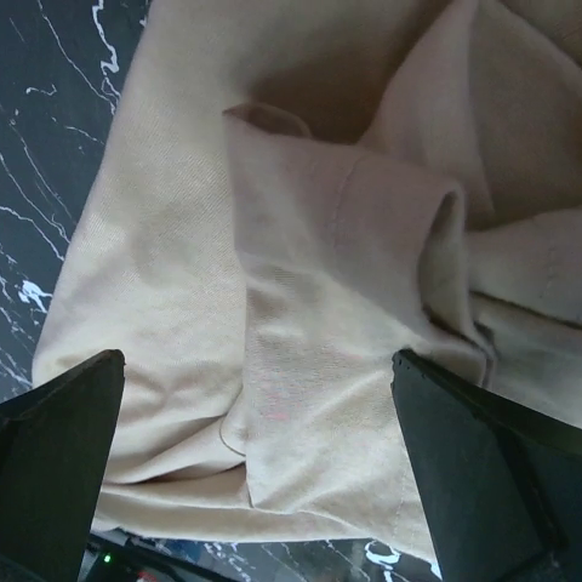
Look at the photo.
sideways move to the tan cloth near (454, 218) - Right 41 mm.
